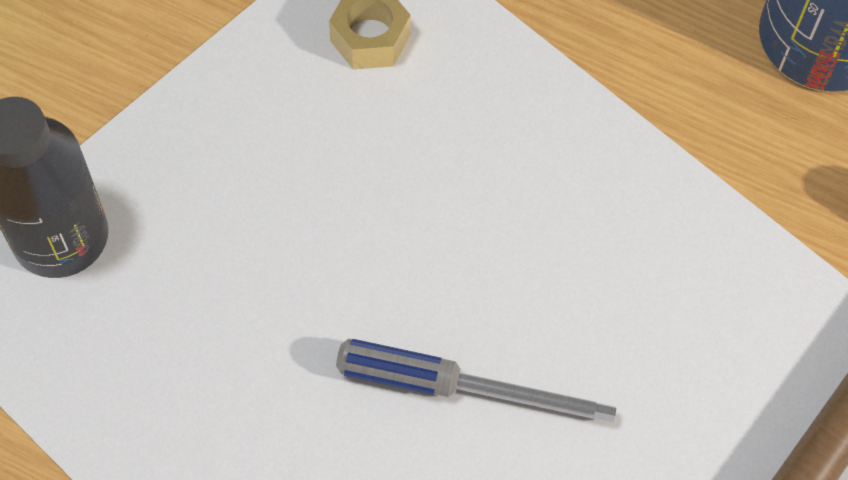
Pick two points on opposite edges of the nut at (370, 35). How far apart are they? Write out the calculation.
True size ≈ 4.3 cm
Endpoints: (330, 35), (409, 35)
Apparent size = 409 − 330 = 79 px
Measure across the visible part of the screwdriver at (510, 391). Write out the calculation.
True size ≈ 13.7 cm
Endpoints: (338, 355), (614, 414)
Apparent size = √((614 − 338)² + (414 − 355)²) = 282 px
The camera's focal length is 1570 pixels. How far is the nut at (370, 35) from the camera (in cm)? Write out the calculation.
Distance from the camera = focal length × true size ÷ apparent size = 1570 × 4.3 ÷ 79 = 85.5 cm
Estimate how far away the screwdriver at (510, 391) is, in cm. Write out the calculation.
Distance from the camera = focal length × true size ÷ apparent size = 1570 × 13.7 ÷ 282 = 76.3 cm
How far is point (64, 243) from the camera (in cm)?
76.9
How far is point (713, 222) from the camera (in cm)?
82.0
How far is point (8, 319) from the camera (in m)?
0.790
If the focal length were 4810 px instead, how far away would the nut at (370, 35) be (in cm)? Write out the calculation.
Distance from the camera = focal length × true size ÷ apparent size = 4810 × 4.3 ÷ 79 = 261.8 cm
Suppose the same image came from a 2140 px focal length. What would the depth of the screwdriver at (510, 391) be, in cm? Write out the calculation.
Distance from the camera = focal length × true size ÷ apparent size = 2140 × 13.7 ÷ 282 = 104.0 cm
